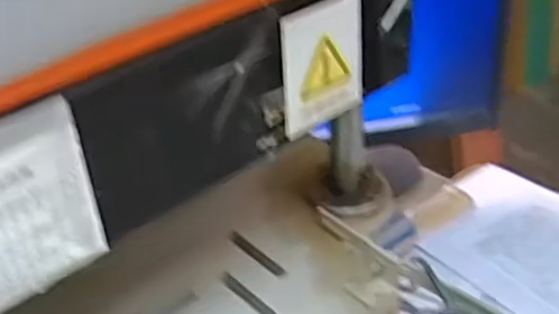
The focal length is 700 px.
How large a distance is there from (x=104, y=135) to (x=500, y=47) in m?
0.76

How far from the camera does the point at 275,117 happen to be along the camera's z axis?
33.1cm

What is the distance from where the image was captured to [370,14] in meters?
0.34

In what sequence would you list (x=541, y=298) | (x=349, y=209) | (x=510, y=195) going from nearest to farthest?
(x=349, y=209)
(x=541, y=298)
(x=510, y=195)

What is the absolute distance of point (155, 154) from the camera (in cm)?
29.2

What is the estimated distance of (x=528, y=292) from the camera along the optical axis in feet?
2.68

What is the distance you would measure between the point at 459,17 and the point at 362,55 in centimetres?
64.2

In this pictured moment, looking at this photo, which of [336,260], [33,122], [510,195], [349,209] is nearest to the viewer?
[33,122]

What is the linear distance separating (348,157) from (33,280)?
27.5 centimetres

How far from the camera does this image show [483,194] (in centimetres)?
99.7

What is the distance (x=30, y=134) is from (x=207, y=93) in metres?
0.08

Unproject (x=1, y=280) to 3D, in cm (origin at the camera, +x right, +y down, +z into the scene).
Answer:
(-10.2, 4.6, 26.2)

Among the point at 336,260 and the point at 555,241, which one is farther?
the point at 555,241

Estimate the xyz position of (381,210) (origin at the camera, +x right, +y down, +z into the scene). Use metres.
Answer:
(0.076, 0.040, 0.524)

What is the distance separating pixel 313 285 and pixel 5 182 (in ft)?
0.82

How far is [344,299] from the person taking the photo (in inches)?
17.41

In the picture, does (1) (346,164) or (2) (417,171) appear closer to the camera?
(1) (346,164)

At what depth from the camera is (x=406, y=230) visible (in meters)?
0.89

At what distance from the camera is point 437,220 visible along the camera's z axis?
0.94m

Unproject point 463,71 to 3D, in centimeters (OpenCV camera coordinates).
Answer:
(25.8, -12.1, 97.1)

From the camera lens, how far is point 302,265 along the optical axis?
46.9 centimetres
